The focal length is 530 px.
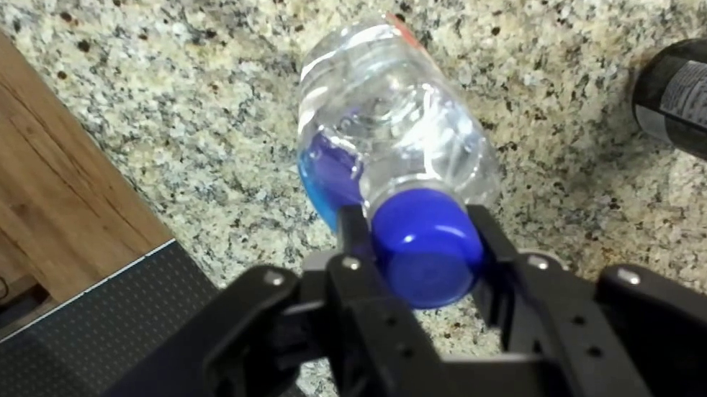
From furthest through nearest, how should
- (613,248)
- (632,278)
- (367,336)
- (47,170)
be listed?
(47,170)
(613,248)
(632,278)
(367,336)

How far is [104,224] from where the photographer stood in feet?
4.077

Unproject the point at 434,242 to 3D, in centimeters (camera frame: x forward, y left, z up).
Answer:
(14.3, -2.2, -1.2)

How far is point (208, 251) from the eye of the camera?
0.354 m

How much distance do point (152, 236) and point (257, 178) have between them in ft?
3.408

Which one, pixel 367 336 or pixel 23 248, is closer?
pixel 367 336

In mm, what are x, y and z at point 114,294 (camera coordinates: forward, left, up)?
(1317, 610, -246)

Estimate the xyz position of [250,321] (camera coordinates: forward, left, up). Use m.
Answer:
(0.104, 0.020, -0.025)

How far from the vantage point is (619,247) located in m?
0.406

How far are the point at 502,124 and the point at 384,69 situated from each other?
0.176 metres

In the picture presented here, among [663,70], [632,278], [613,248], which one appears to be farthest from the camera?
[613,248]

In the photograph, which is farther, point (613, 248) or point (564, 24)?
point (613, 248)

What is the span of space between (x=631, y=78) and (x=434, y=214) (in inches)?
10.56

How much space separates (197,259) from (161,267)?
1030 mm

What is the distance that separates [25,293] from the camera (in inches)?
50.37

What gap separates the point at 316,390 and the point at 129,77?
27.4 centimetres

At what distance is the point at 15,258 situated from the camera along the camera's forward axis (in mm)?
1242

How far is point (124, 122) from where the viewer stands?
30.9 centimetres

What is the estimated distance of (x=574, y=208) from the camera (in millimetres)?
386

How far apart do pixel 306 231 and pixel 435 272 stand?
0.220 metres

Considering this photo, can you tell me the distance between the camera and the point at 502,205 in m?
0.376

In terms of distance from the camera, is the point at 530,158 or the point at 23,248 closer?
the point at 530,158

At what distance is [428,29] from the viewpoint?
0.317 meters
